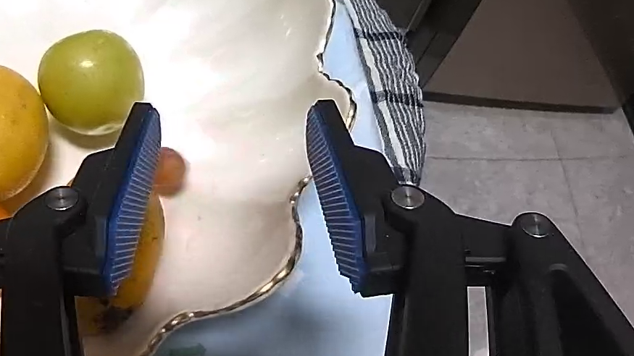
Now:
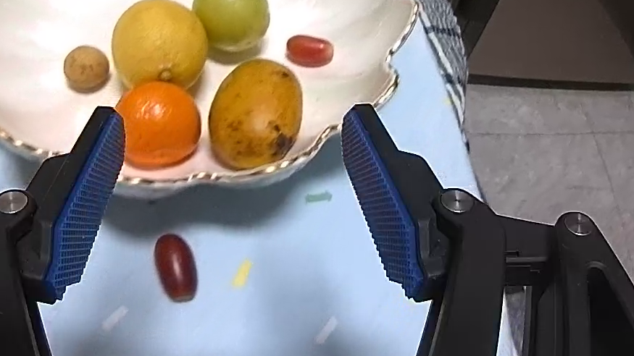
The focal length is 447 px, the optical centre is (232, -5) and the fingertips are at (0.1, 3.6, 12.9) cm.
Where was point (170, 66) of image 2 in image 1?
out of view
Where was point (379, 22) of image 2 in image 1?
[295, 115]
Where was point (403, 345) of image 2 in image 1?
out of view
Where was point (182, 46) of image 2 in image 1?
out of view
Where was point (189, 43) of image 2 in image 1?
[6, 143]
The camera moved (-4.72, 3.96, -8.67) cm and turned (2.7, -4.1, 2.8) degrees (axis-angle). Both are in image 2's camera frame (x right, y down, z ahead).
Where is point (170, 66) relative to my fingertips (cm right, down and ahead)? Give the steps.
Same point in image 1: out of view, so can't triangulate
Depth by eye ≈ 22.3 cm
Right of the camera = (x - centre x) · depth / focal length = (170 - 232) · 22.3 / 447 = -3.1 cm
Down from the camera = (y - centre y) · depth / focal length = (66 - (-5)) · 22.3 / 447 = 3.5 cm
Offset = (right, down, depth) - fingertips = (-3.1, 3.5, 22.3) - (0.1, 3.6, 12.9) = (-3.2, -0.1, 9.4) cm
Would the fingertips close on that exact spot? no
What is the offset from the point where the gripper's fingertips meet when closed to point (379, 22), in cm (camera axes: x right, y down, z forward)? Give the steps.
Same point in image 1: (295, 115)
Lens distortion: small
With the camera's turn undone = (295, 115) rotated by (-2.7, 4.1, -2.8) degrees = (336, 136)
Shift in y = 136 - 22 = 114 px
Pixels from centre = 136 - (-5) = 141 px
Depth = (focal length · move down - pixels from centre · move ahead) / shift = (447 · 3.96 - 141 · (-8.67)) / 114 = (1770.12 - (-1222.47)) / 114 = 2992.59 / 114 = 26.3 cm
Right of the camera ≈ 8.9 cm
Down from the camera ≈ 1.6 cm
Offset = (right, down, depth) - fingertips = (8.9, 1.6, 26.3) - (0.1, 3.6, 12.9) = (8.8, -2.0, 13.4) cm
Would the fingertips close on that exact spot? no
